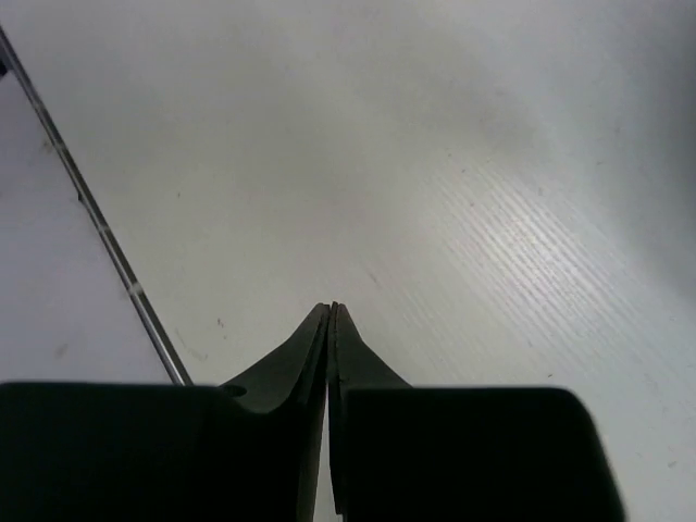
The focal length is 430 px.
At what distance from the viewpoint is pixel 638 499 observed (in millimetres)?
233

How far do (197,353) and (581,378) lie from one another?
260 mm

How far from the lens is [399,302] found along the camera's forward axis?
0.28m

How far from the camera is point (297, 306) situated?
0.30 m

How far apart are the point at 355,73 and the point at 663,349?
10.50 inches

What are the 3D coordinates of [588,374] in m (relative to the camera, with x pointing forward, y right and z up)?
(0.247, 0.141, -0.063)

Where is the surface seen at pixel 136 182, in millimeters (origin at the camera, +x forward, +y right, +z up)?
(353, -177, 71)

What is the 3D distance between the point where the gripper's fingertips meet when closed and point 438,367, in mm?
145

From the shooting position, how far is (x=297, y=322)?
0.984ft

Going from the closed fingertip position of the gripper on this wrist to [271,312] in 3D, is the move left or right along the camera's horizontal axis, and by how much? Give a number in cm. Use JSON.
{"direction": "left", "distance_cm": 4.9}

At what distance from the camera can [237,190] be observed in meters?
0.33

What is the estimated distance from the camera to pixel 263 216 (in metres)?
0.32

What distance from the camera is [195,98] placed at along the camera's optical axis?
1.138ft

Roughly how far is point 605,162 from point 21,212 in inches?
18.43

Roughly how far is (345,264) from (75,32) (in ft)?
1.13

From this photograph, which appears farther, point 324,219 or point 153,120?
point 153,120

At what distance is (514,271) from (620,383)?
0.282 ft

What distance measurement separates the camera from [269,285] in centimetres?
30.9

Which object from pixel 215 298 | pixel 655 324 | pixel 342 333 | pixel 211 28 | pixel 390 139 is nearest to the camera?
pixel 342 333

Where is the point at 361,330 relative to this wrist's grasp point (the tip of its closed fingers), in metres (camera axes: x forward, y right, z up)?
(0.137, 0.015, -0.025)

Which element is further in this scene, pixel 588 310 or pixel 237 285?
pixel 237 285

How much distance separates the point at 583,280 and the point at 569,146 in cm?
8.4

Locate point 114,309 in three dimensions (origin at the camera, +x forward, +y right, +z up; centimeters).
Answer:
(34.0, -18.8, -3.4)

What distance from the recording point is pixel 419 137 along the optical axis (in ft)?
0.96

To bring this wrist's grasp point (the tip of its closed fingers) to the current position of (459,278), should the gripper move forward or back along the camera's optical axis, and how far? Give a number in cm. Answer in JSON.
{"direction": "forward", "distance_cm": 12.4}

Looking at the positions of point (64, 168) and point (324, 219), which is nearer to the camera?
point (324, 219)

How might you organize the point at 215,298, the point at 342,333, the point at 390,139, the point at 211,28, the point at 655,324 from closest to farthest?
the point at 342,333 < the point at 655,324 < the point at 390,139 < the point at 215,298 < the point at 211,28
